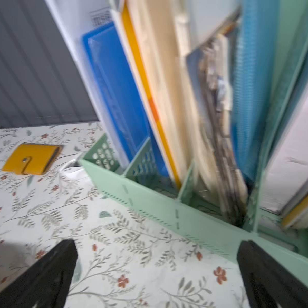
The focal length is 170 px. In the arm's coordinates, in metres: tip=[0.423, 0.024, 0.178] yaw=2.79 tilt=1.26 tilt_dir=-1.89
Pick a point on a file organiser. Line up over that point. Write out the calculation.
File organiser: pixel (160, 210)
Going straight down, the gripper lands at: (174, 301)
Offset right in the image ≈ -0.012 m
Offset up in the image ≈ 0.085 m
Image right, in the arm's axes = (cos(yaw), sin(yaw)) = (cos(2.79), sin(2.79)) = (-0.939, 0.344)
Image up, in the arm's axes = (-sin(yaw), cos(yaw)) = (-0.344, -0.939)
Move = offset right × image right + offset up × image up = -0.012 × (-0.939, 0.344) + 0.085 × (-0.344, -0.939) = (-0.018, -0.084) m
Goal = tip + move = (0.423, 0.024) + (-0.018, -0.084) = (0.405, -0.060) m
Length of the move = √((-0.018)² + (-0.084)²) = 0.086 m
Already lined up (within 0.02 m)? 0.086 ≥ 0.02, so no
